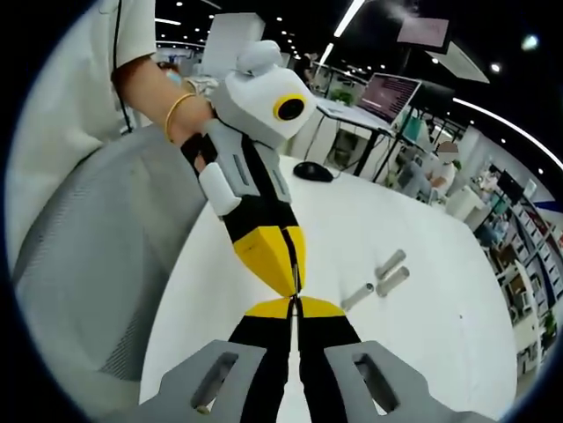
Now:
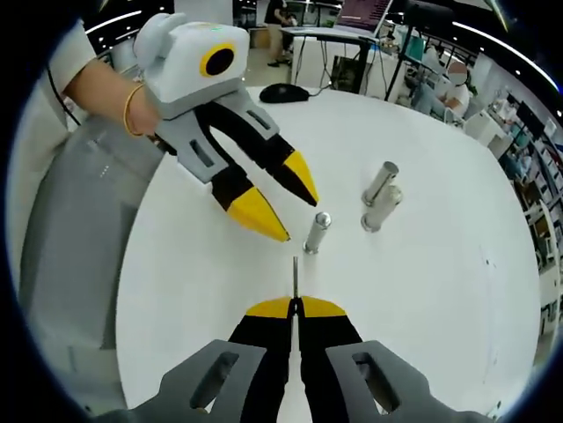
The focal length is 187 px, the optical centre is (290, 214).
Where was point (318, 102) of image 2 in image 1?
[339, 185]
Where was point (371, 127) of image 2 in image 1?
[377, 214]
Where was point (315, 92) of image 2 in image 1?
[336, 175]
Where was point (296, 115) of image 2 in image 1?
[323, 196]
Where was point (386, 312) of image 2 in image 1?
[391, 350]
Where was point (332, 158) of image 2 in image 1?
[352, 239]
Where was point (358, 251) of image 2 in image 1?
[372, 310]
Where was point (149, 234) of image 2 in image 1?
[197, 277]
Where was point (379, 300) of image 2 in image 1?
[387, 343]
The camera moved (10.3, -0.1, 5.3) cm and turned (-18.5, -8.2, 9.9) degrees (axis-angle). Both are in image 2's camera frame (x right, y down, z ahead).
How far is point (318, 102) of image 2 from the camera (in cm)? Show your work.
Match in image 1: (339, 185)
Lens distortion: too large to triangulate
Estimated depth ≈ 36.9 cm
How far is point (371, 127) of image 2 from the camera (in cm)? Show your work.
Match in image 1: (377, 214)
Lens distortion: too large to triangulate
Estimated depth ≈ 33.1 cm
